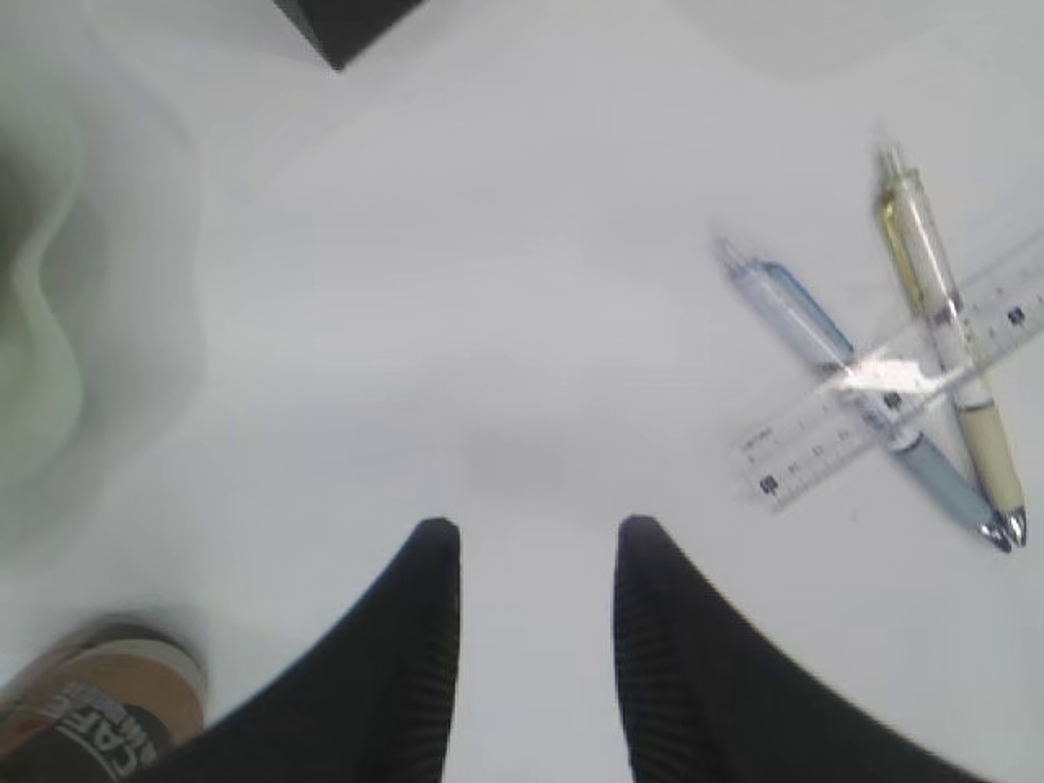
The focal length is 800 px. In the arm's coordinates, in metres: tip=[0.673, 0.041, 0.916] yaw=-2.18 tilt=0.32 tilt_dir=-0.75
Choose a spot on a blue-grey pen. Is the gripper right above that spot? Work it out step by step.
Blue-grey pen: at (767, 284)
Going straight down, the gripper lands at: (511, 435)
Error right in the picture ≈ 0.085 m
Error up in the picture ≈ 0.051 m
Picture right, in the arm's axes = (cos(yaw), sin(yaw)) = (cos(-2.18), sin(-2.18)) = (-0.572, -0.820)
Picture up, in the arm's axes = (-sin(yaw), cos(yaw)) = (0.820, -0.572)
Move = error right * picture right + error up * picture up = 0.085 * (-0.572, -0.820) + 0.051 * (0.820, -0.572) = (-0.007, -0.099) m
Target = tip + move = (0.673, 0.041) + (-0.007, -0.099) = (0.666, -0.058) m
Distance to move = sqrt((-0.007)^2 + (-0.099)^2) = 0.099 m
Lined up (within 0.02 m)? 0.099 >= 0.02, so no
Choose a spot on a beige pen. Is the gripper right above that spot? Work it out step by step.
Beige pen: at (907, 219)
Going straight down, the gripper lands at: (511, 435)
Error right in the picture ≈ 0.132 m
Error up in the picture ≈ 0.074 m
Picture right, in the arm's axes = (cos(yaw), sin(yaw)) = (cos(-2.18), sin(-2.18)) = (-0.572, -0.820)
Picture up, in the arm's axes = (-sin(yaw), cos(yaw)) = (0.820, -0.572)
Move = error right * picture right + error up * picture up = 0.132 * (-0.572, -0.820) + 0.074 * (0.820, -0.572) = (-0.015, -0.151) m
Target = tip + move = (0.673, 0.041) + (-0.015, -0.151) = (0.658, -0.110) m
Distance to move = sqrt((-0.015)^2 + (-0.151)^2) = 0.152 m
Lined up (within 0.02 m)? 0.152 >= 0.02, so no
